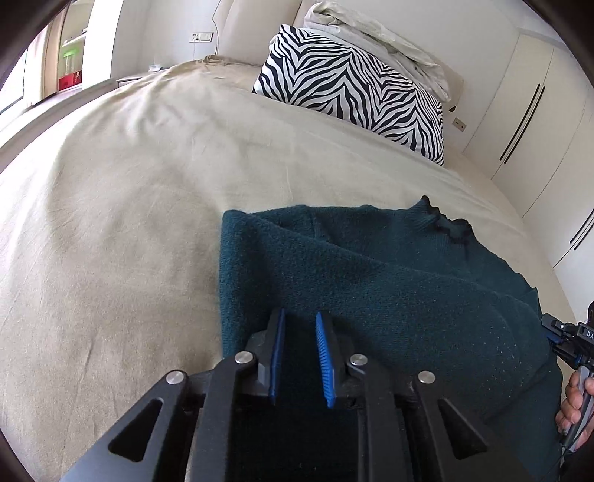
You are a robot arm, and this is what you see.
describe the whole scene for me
A gripper with blue-lined jaws is in front of a dark teal piece of fabric laid on a bed with a beige cover. A zebra-print pillow and some crumpled pale bedding are at the far end, with white cupboards on the right. Part of a second gripper and a hand show at the right edge.
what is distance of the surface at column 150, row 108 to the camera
Approx. 10.1 inches
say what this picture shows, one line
A gripper's view of a dark teal cloth on a beige-covered bed, with a patterned pillow behind it and white cupboards to the right.
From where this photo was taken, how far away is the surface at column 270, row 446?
Approx. 3.0 inches
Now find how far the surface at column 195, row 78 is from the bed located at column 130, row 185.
Approx. 22.8 inches
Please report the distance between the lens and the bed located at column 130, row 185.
Approx. 5.6 inches
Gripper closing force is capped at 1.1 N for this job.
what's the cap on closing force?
The closing force is capped at 1.1 N.
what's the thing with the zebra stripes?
It's a pillow in a black and white zebra-print cover.
